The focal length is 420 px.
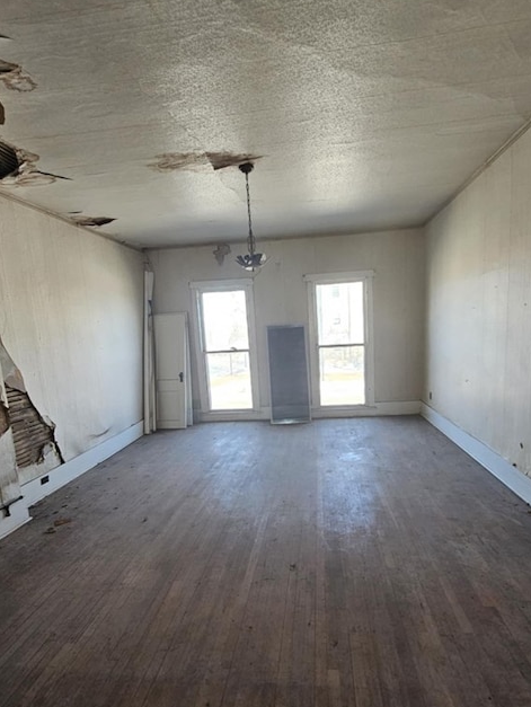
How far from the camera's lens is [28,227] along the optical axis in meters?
4.14

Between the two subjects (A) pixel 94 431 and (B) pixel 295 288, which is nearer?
(A) pixel 94 431

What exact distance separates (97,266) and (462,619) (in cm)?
507

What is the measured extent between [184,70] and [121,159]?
49.0 inches

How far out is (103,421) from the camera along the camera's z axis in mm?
5086

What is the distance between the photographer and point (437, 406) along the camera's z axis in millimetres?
5365

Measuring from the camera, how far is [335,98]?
2558 millimetres

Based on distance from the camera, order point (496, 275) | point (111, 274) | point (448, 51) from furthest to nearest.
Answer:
point (111, 274)
point (496, 275)
point (448, 51)

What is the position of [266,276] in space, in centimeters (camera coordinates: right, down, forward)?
(3, -109, 632)

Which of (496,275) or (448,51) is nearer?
(448,51)

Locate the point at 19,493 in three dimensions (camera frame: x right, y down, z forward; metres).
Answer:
(-1.98, 1.15, 3.38)

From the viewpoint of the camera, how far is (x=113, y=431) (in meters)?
5.30

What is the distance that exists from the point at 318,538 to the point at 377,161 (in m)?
2.99

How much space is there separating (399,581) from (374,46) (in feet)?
8.93

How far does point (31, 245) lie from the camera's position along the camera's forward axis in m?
4.15

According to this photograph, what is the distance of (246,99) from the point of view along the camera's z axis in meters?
2.54

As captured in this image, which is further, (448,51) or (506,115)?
(506,115)

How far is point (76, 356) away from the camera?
4.64 metres

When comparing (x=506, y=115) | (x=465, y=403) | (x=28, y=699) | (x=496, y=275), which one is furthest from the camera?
(x=465, y=403)

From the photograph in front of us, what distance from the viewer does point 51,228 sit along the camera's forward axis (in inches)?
177

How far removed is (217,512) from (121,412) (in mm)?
2751

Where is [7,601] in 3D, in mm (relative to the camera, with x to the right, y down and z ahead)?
(-1463, 1417, 2323)

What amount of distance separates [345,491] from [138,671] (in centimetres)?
220
